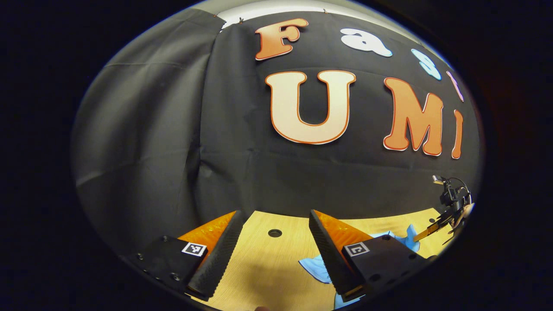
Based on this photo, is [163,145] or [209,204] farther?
[209,204]

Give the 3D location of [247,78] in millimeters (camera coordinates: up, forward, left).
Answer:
(404, 509, 128)

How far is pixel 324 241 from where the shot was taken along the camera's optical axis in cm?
9.0

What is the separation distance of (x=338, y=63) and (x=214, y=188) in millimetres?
782

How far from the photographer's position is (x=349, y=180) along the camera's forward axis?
19.02 inches

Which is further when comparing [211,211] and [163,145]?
[211,211]

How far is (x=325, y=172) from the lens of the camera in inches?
20.01

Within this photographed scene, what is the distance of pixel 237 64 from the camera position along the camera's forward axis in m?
0.478

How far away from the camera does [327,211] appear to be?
1.832 ft

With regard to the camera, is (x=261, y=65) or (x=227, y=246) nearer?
(x=227, y=246)

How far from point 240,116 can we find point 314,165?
14.85 inches

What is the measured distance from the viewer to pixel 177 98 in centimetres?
36.3

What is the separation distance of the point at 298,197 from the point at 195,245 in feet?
1.798

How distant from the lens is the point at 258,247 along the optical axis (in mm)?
393

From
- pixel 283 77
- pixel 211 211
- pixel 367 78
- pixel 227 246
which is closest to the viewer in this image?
pixel 227 246

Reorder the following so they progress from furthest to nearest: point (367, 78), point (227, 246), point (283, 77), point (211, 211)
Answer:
point (211, 211) → point (283, 77) → point (367, 78) → point (227, 246)

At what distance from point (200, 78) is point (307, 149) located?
55.6 centimetres

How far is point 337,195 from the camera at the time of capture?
518mm

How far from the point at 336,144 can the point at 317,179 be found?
0.570 feet

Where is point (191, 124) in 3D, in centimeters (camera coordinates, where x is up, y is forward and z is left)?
(14.9, 43.5, 32.0)

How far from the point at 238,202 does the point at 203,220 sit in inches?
7.90

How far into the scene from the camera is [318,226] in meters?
0.109

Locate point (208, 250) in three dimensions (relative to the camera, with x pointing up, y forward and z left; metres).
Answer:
(-0.073, 0.067, 0.048)
